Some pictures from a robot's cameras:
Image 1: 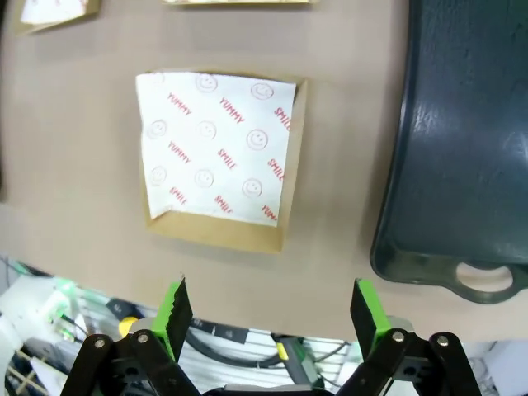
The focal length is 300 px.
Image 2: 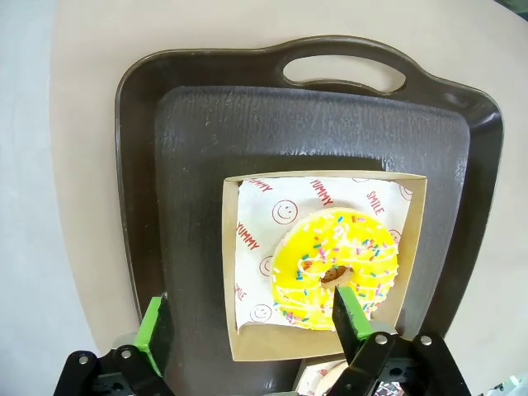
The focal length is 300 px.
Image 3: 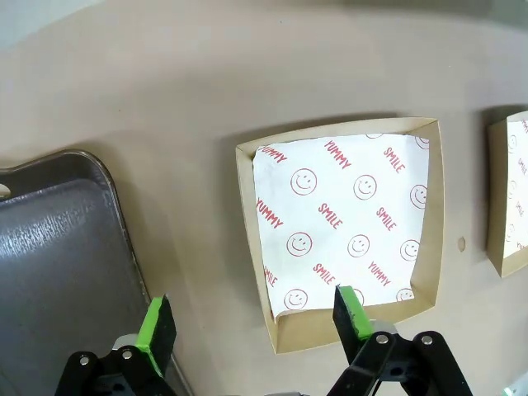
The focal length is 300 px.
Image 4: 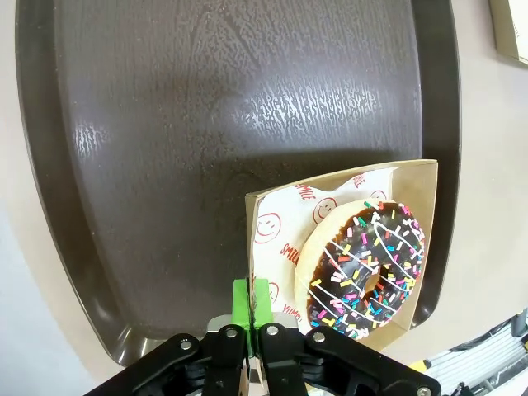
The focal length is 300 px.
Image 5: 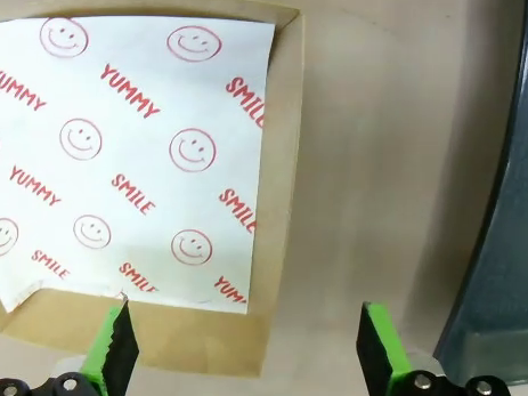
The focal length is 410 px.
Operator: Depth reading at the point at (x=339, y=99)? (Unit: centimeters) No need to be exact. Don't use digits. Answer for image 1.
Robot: twenty-three centimetres
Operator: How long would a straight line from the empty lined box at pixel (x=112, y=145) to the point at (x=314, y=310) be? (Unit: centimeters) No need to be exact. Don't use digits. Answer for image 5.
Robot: eleven centimetres
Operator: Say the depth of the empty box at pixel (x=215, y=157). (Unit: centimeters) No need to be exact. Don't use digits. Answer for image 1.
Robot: twenty-five centimetres
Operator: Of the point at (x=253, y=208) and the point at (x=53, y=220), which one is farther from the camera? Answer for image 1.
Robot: the point at (x=53, y=220)
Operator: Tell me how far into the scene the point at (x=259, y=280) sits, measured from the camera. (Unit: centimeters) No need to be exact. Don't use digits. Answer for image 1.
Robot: thirty centimetres
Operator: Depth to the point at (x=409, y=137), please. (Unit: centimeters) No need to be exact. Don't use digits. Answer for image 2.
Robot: twenty-one centimetres
